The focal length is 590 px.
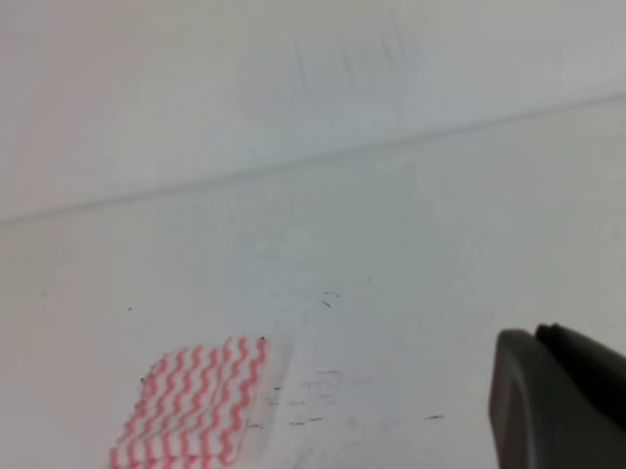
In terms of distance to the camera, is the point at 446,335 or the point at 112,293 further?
the point at 112,293

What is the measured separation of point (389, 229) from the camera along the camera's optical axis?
1.844 ft

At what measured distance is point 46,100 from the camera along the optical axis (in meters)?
0.761

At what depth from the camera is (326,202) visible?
64.6cm

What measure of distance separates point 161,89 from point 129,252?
207 millimetres

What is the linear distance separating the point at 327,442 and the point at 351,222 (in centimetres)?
27.8

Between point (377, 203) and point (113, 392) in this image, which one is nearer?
point (113, 392)

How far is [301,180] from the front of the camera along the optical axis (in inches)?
28.16

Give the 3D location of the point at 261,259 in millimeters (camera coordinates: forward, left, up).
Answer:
(583, 40, -7)

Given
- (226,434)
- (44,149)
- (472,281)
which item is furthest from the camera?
(44,149)

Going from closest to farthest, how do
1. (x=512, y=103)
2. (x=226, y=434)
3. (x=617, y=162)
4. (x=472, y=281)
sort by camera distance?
(x=226, y=434) → (x=472, y=281) → (x=617, y=162) → (x=512, y=103)

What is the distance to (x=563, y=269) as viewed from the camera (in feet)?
1.440

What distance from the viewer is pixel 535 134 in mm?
644

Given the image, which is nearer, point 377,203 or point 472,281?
point 472,281

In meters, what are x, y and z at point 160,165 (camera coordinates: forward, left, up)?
(0.791, 0.187, 0.115)

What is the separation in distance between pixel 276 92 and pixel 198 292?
28.0 centimetres

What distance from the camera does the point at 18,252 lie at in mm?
764

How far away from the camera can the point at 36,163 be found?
818 mm

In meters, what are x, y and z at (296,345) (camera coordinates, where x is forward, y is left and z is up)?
(0.450, 0.004, -0.070)

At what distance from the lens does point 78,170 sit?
814 millimetres

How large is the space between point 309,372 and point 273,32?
41.6 cm

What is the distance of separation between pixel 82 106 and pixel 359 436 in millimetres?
588

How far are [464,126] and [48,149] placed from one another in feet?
1.767
